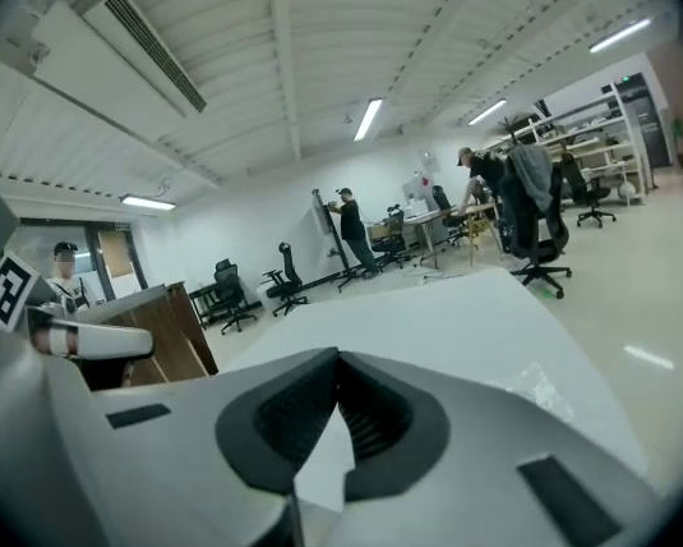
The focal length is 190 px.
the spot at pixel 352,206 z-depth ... 3.12 m
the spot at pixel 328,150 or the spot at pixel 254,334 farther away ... the spot at pixel 328,150
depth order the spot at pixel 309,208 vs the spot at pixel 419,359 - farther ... the spot at pixel 309,208
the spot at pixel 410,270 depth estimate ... 2.97 m
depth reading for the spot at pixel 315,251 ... 3.95 m
